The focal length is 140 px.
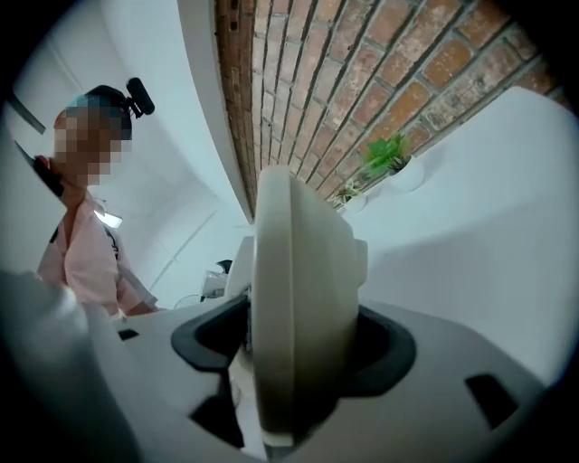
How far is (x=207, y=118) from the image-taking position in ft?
1.357

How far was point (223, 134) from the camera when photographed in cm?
55.6

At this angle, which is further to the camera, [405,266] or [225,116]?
[225,116]

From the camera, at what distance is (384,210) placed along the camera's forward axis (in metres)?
0.230

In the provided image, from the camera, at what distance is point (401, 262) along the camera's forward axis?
13.4 cm

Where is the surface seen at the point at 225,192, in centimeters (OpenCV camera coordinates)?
(-67.8, -39.4, 134.4)

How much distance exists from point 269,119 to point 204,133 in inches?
14.07

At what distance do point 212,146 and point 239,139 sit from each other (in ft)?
0.499

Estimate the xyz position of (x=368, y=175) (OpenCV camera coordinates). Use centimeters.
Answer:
(23.1, -15.7, 35.4)

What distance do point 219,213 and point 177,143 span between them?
135.1 centimetres

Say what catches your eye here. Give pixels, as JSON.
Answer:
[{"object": "telephone", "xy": [298, 271]}]

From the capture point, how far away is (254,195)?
1267 mm

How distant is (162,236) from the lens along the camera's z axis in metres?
2.026

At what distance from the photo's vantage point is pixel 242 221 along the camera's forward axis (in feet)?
7.604

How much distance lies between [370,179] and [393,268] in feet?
1.029

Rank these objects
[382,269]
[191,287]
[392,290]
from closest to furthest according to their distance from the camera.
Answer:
[392,290]
[382,269]
[191,287]

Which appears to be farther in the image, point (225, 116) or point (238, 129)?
point (238, 129)

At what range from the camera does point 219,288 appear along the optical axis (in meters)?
0.205
